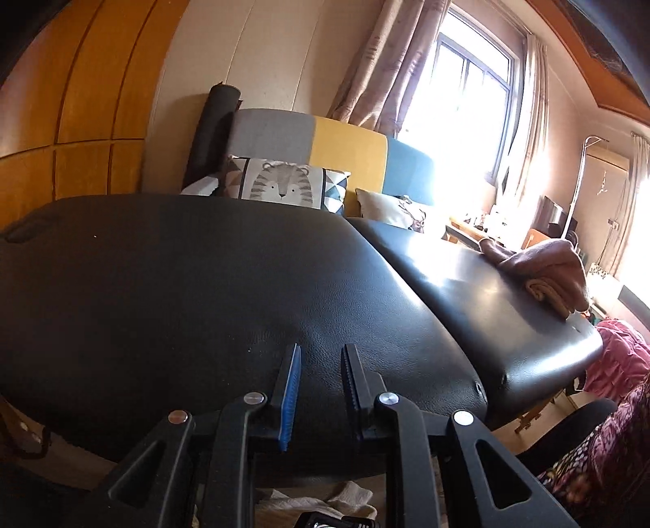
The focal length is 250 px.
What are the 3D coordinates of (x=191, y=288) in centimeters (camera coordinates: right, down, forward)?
(-12.7, 0.6, 22.6)

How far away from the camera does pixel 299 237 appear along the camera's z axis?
0.41 meters

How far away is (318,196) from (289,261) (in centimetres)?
74.2

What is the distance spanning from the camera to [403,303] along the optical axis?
0.933 feet

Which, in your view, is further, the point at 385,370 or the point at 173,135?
the point at 173,135

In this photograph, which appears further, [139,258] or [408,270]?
[408,270]

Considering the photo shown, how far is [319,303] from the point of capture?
25.0 centimetres

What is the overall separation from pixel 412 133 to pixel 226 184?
4.130 feet

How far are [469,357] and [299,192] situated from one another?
90.0 cm

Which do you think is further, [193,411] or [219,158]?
[219,158]

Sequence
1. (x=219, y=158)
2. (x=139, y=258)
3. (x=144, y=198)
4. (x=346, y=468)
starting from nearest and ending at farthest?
(x=346, y=468)
(x=139, y=258)
(x=144, y=198)
(x=219, y=158)

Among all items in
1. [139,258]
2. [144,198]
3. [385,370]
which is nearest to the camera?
[385,370]

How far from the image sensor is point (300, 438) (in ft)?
0.40

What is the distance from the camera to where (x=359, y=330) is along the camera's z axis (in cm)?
22.4

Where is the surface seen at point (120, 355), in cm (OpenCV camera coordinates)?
(-14.3, 5.3, 13.2)

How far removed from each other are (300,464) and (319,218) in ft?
1.64

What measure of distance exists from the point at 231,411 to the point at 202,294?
176mm

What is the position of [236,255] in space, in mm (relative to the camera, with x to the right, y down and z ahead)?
(-107, -35, 306)

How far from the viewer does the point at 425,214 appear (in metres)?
1.13

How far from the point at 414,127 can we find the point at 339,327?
5.584ft

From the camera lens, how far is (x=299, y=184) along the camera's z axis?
0.97m

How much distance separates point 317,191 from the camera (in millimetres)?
985

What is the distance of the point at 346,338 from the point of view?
20.9 centimetres
